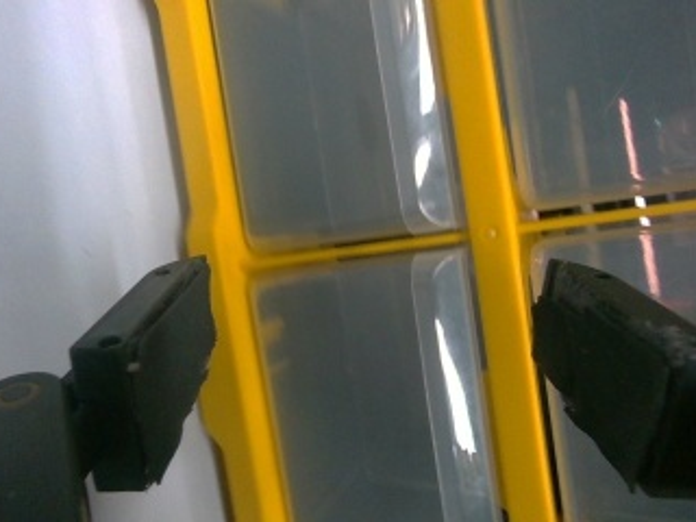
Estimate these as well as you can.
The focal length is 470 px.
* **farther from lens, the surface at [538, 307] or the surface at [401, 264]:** The surface at [401, 264]
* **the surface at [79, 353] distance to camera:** 0.06m
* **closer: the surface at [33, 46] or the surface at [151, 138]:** The surface at [33, 46]
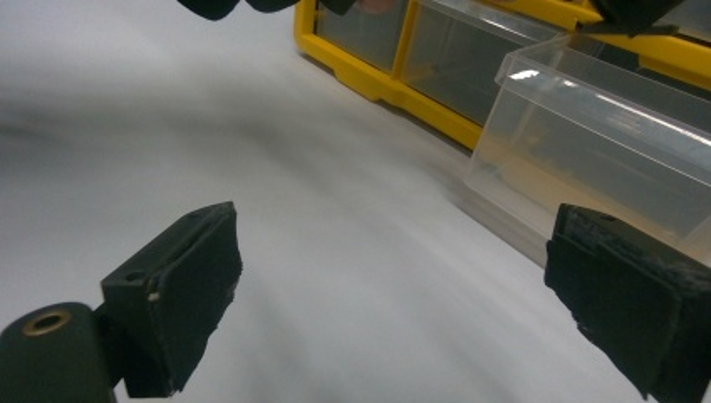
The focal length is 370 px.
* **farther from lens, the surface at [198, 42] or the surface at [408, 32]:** The surface at [198, 42]
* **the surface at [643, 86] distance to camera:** 0.20m
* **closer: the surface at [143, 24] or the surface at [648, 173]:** The surface at [648, 173]
